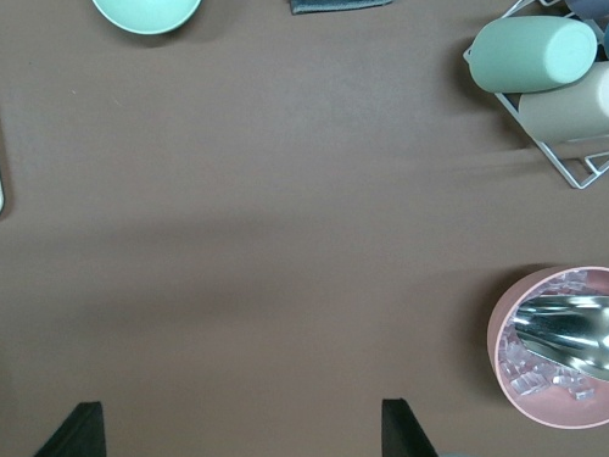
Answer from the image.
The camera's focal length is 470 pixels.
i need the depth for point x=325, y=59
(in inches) The camera is 22.6 in from point x=325, y=59.
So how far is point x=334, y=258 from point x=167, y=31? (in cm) It's about 34.0 cm.
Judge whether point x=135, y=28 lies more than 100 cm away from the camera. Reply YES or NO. NO.
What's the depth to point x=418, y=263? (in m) It's roughly 0.621 m from the lens.
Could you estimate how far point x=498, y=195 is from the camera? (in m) About 0.609 m from the camera.
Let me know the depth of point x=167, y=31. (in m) 0.533 m, roughly.
